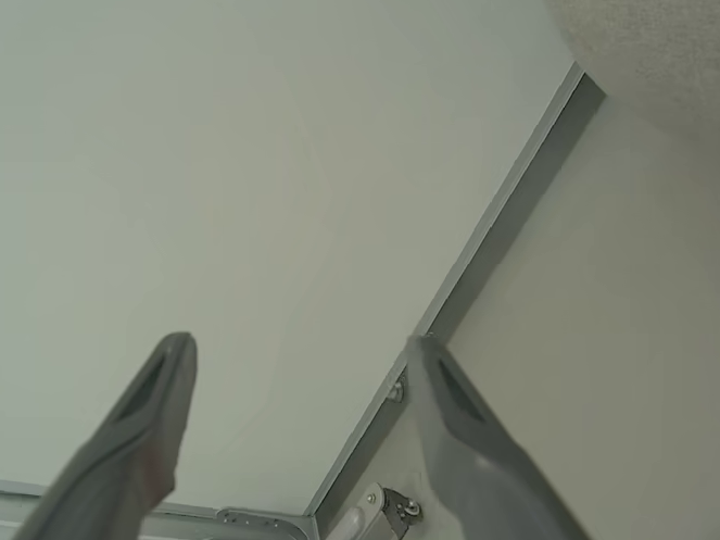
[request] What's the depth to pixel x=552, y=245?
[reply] About 716mm
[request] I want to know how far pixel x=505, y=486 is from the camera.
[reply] About 75mm
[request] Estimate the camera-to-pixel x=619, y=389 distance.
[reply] About 574mm
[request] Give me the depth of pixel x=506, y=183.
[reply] About 706mm
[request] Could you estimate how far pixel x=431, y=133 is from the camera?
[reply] About 649mm
